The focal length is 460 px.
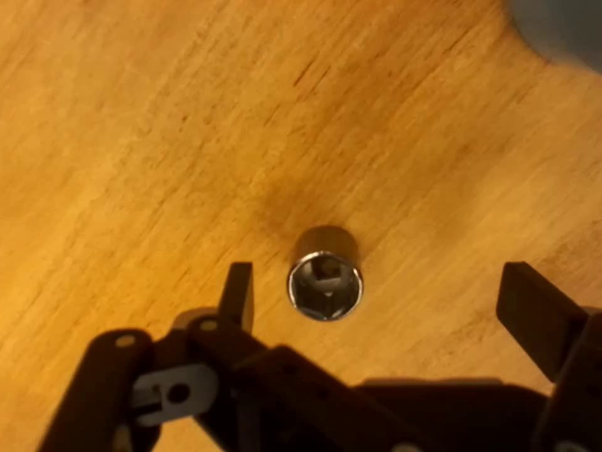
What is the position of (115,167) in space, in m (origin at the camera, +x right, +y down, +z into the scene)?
(-0.072, -0.023, 0.178)

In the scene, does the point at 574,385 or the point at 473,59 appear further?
the point at 473,59

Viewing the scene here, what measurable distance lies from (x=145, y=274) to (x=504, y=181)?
146 mm

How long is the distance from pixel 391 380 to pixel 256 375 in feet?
0.413

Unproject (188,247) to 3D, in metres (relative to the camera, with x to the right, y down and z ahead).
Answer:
(-0.046, 0.009, 0.187)

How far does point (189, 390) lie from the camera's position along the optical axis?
11.2cm

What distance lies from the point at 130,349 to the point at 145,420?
1.9 centimetres

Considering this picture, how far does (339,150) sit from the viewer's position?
16.9 centimetres

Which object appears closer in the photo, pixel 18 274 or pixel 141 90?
pixel 141 90

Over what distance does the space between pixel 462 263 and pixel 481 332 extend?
0.032 metres

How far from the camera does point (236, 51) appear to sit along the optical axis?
0.161m

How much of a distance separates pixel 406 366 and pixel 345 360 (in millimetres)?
26

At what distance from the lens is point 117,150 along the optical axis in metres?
0.176

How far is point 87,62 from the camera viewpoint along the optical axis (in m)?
0.166

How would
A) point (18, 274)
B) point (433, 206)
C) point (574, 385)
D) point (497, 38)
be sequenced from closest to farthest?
point (574, 385) → point (497, 38) → point (433, 206) → point (18, 274)

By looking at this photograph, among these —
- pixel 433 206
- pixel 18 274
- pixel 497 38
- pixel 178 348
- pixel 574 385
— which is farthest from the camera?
pixel 18 274

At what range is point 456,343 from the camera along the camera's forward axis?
7.47 inches

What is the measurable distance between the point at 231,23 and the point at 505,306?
0.135 metres

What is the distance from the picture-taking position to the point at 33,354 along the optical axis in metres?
0.211

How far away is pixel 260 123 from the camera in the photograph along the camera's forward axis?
168 mm

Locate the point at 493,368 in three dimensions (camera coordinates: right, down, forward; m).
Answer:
(0.080, 0.059, 0.192)

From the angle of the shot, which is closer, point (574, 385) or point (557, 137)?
point (574, 385)

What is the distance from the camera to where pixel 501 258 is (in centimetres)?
17.7
